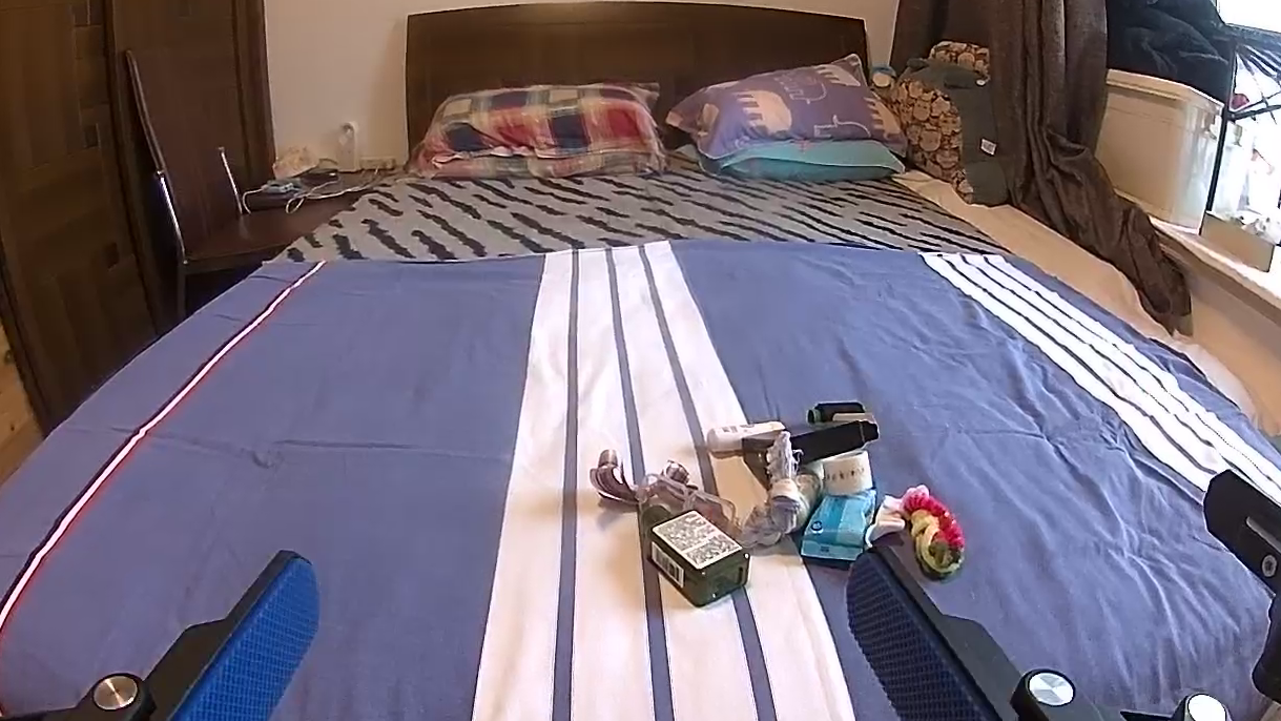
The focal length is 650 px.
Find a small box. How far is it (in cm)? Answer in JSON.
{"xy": [688, 547], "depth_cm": 38.0}
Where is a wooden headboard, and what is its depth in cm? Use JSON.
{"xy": [682, 48], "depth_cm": 179.7}
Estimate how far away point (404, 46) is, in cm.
185.8
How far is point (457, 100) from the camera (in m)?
1.663
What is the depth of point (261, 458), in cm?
51.5
